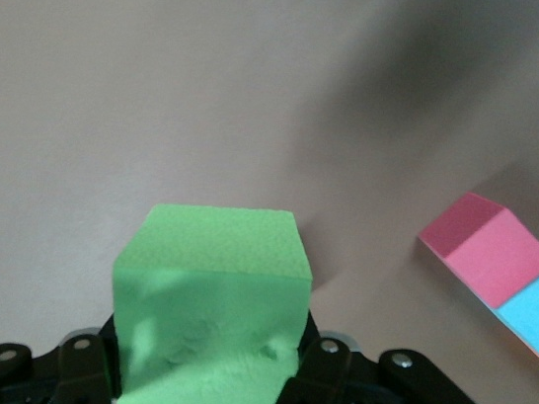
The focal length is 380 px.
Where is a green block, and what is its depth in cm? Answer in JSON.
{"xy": [213, 281], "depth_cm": 11.2}
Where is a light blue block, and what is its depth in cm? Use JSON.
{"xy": [527, 312], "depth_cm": 30.0}
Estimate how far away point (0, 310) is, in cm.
40.5
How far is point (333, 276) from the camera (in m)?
0.368
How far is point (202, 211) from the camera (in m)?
0.157
